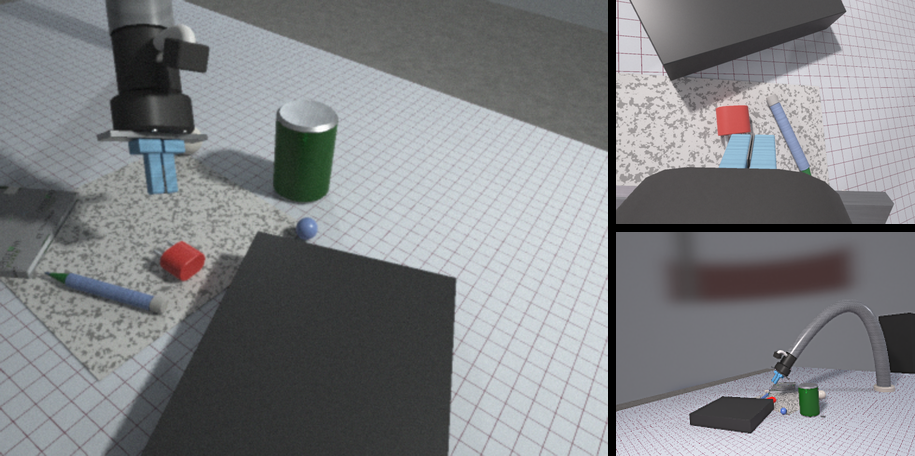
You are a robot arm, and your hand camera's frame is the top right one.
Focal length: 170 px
How far are the marker at (788,133) and the charger at (732,121) from each other (centimeters)? 7.5 cm
Check whether the charger at (732,121) lies at a greater depth than the marker at (788,133). True or false? False
Compute the depth difference, the point at (862,178) minus the point at (680,209). I need it in centimeters. 22.7 cm
How far is the point at (785,68) located from the point at (870,134) (centimeters)? 18.4 cm
Work out how far the point at (862,178) is from the point at (680,209). I need it in centimeters. 29.7 cm
Can you tell me which is farther away, the point at (785,68) or the point at (684,0)? The point at (785,68)
